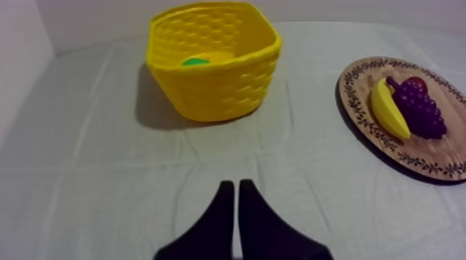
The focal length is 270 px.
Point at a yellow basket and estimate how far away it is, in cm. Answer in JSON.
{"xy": [220, 32], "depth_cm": 51.3}
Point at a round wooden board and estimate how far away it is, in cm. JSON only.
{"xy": [434, 157], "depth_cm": 32.9}
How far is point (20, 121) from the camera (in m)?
0.45
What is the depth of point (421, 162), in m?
0.32
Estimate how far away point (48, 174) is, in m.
0.35
